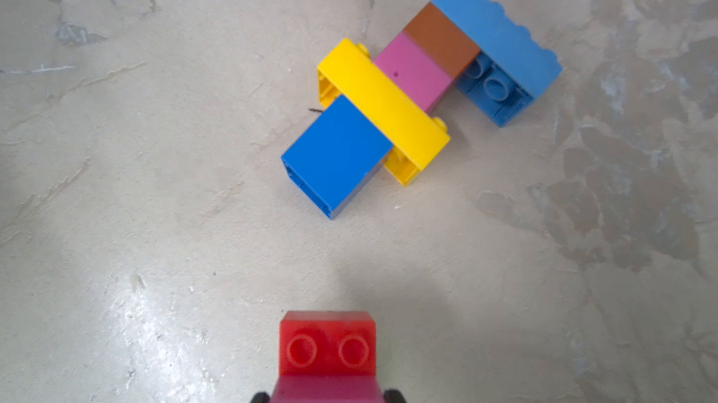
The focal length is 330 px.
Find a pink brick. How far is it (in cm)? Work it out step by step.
Location: (404, 63)
Edges: (387, 46), (440, 97)
Apparent size = √((440 − 387)² + (97 − 46)²) = 74 px
Real size ≈ 3.2 cm
Depth = focal length × real size / apparent size = 330 × 3.2 / 74 = 14.3 cm
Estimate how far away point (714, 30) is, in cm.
18.7
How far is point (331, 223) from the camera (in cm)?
17.2
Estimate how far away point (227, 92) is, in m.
0.18
